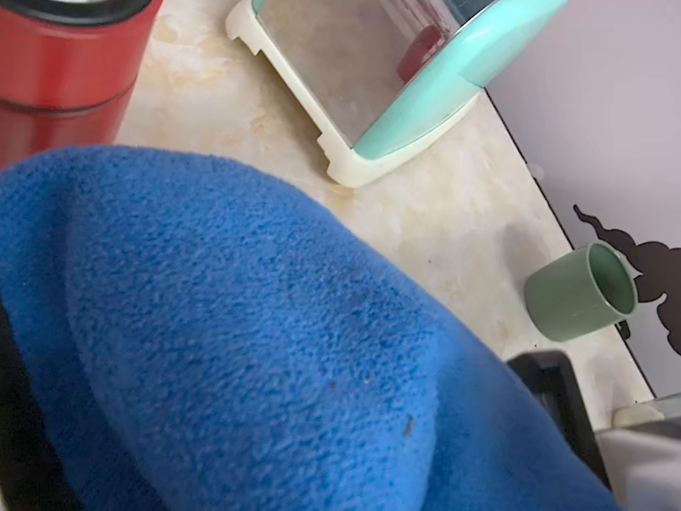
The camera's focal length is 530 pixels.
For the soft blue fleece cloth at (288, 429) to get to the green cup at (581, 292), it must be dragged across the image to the right.
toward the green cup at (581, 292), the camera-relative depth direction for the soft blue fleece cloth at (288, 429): farther
